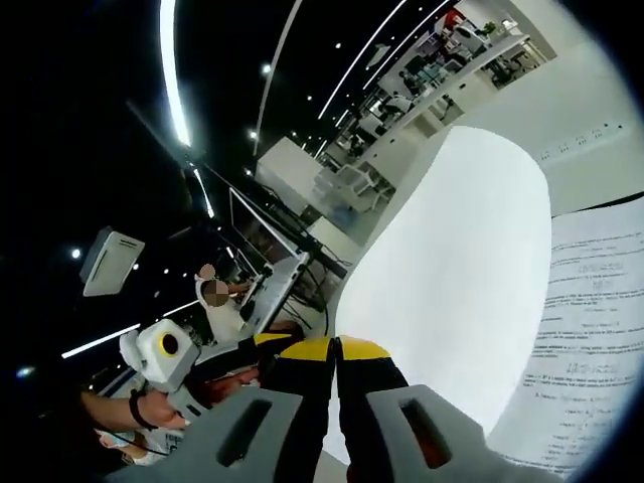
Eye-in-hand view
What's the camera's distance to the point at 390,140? The camera sees the point at 390,140 at a depth of 2.34 m.
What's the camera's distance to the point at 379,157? The camera sees the point at 379,157 at a depth of 2.54 m.
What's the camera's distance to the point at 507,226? The camera sees the point at 507,226 at a depth of 0.21 m.
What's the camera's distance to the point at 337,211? The camera sees the point at 337,211 at a depth of 4.26 m.
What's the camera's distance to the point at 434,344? The camera sees the point at 434,344 at a depth of 0.21 m.
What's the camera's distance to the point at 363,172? The camera sees the point at 363,172 at a depth of 2.99 m.
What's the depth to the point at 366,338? Along the camera's viewing axis, the point at 366,338 is 0.33 m out.
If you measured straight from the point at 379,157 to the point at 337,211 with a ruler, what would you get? The 3D distance between the point at 379,157 and the point at 337,211 comes to 1.85 m.
